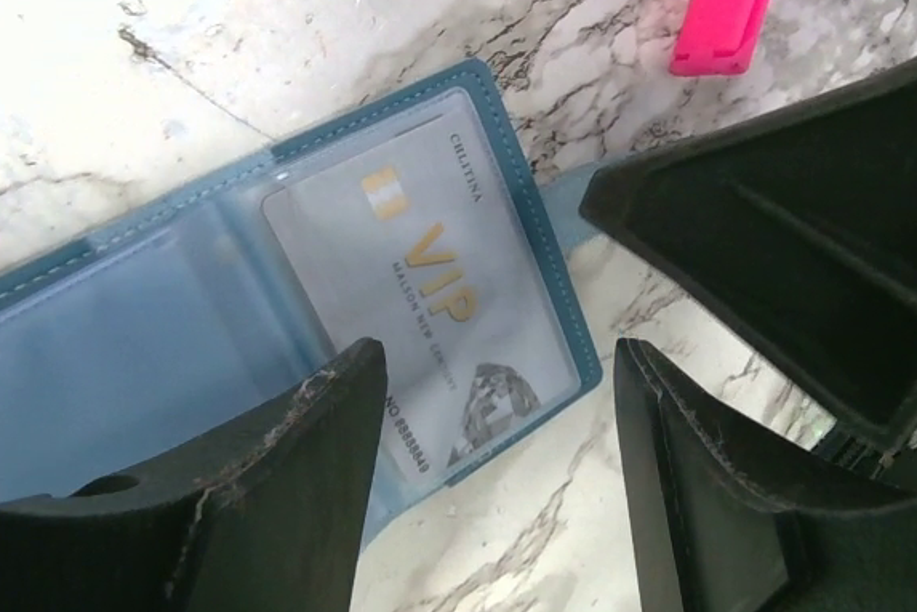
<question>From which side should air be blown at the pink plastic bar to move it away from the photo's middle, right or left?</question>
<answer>left</answer>
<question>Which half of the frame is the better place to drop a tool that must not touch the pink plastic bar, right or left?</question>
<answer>left</answer>
